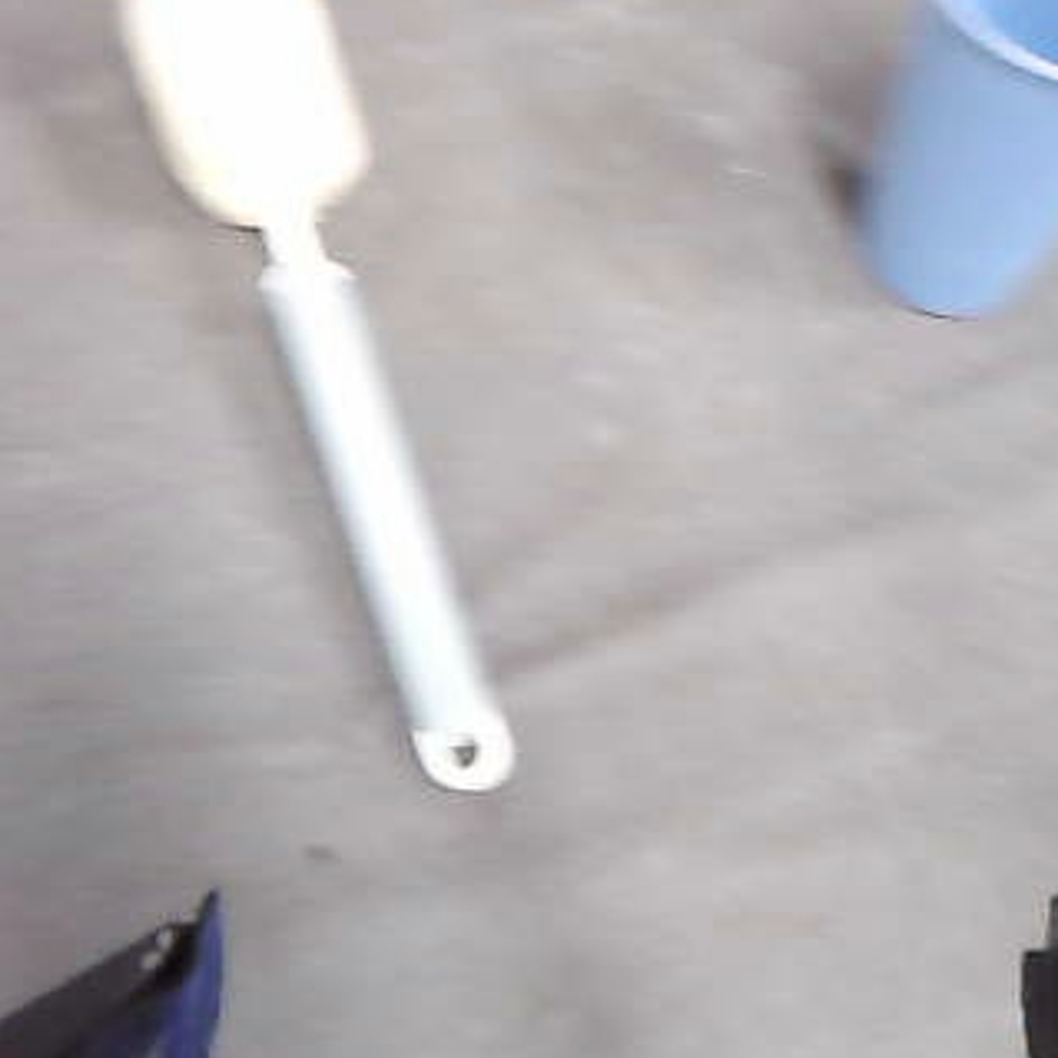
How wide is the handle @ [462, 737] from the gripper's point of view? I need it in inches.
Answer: 0.8 inches.
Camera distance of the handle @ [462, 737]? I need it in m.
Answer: 0.388 metres.
